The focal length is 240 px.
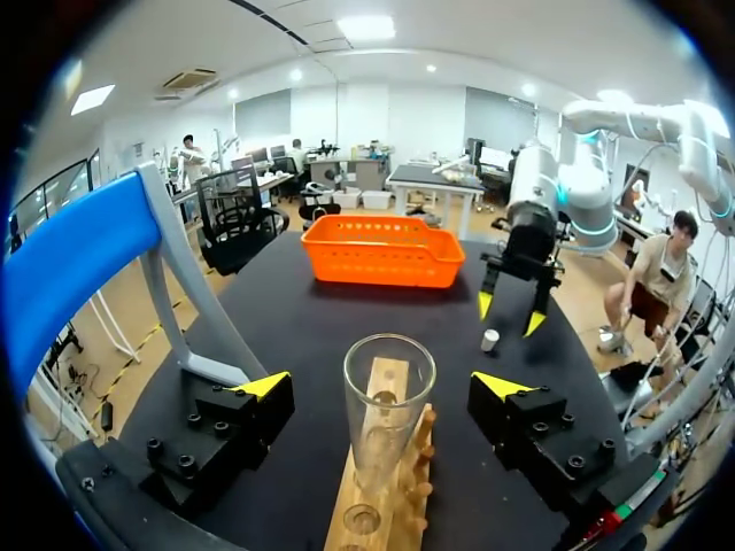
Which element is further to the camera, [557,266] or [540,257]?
[557,266]

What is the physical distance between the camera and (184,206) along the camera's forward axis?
134.09 inches

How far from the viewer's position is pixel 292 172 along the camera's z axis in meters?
3.837

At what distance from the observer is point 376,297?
1.381 ft

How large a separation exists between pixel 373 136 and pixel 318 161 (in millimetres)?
1621

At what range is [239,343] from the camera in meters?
0.215

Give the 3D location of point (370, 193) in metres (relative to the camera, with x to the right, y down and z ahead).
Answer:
(-0.126, -1.408, 3.470)

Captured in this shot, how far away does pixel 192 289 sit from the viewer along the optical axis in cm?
16.8

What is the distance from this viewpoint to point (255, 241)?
1377 millimetres

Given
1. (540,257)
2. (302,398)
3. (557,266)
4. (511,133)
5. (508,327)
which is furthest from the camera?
(511,133)

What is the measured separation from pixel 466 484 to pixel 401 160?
5.169 m

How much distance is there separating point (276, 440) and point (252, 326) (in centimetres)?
19.8

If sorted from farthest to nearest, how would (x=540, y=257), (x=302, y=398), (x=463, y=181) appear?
1. (x=463, y=181)
2. (x=540, y=257)
3. (x=302, y=398)

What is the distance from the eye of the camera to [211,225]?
4.122 feet

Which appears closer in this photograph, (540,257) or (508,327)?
(540,257)

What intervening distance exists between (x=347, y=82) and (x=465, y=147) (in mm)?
2817

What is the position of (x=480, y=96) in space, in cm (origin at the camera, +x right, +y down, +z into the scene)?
(214.1, -401.0, 362.6)

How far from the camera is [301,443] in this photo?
0.206 m

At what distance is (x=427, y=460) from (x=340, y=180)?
13.132 feet

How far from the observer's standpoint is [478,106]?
3.755 metres

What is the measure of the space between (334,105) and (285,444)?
5507 mm

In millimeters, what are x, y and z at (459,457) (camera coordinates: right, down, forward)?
(83, 174, 194)

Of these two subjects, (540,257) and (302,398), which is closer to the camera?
(302,398)
